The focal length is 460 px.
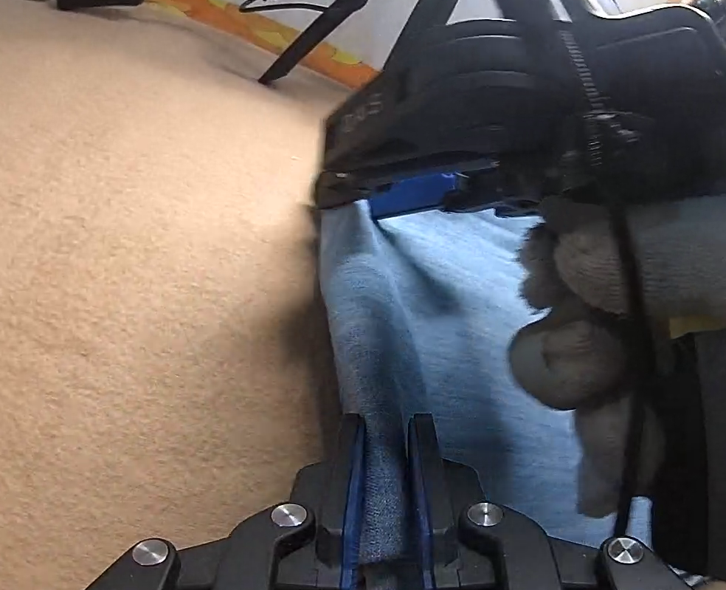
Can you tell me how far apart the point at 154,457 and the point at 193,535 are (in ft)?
0.087

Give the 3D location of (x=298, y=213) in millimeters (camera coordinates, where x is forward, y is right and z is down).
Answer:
(227, -33, -41)

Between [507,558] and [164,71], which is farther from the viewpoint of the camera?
[164,71]

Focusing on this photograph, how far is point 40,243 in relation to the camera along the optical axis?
0.139 metres

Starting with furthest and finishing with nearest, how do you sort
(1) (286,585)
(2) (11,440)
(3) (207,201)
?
1. (3) (207,201)
2. (2) (11,440)
3. (1) (286,585)

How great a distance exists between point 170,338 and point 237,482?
5.6 centimetres

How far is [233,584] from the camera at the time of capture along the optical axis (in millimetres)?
62

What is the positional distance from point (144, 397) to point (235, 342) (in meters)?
0.043

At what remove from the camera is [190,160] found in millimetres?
207

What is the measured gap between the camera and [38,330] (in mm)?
123

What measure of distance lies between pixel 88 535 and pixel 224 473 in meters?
0.050

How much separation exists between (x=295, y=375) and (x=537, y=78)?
0.132m

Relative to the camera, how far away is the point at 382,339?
0.482 feet

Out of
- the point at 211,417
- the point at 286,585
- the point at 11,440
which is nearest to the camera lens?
the point at 286,585

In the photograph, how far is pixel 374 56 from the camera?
1.264ft

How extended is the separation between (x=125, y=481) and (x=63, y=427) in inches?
0.99

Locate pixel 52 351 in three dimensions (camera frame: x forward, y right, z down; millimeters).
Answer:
(123, -102, 17)

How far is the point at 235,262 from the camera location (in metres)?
0.188

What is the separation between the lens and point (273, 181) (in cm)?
23.2

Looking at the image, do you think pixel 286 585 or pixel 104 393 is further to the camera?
pixel 104 393

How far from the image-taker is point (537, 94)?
9.3 centimetres

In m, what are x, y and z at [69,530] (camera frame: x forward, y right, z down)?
(0.093, -0.081, 0.063)
